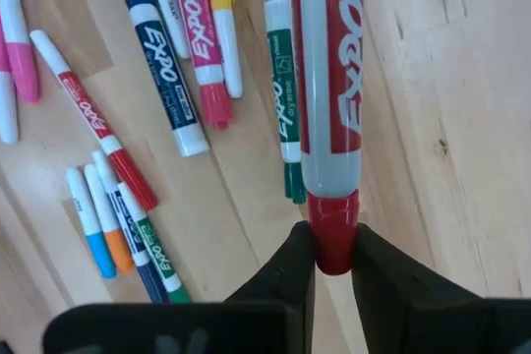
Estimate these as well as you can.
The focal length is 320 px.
How much lateral travel brings the tool tip in line with the red marker at <121, 161> in cm? 13.5 cm left
How much lateral travel brings the tool tip in line with the blue marker at <146, 18> in cm? 10.2 cm left
Find the depth of the red marker at <121, 161>. [cm] 22.0 cm
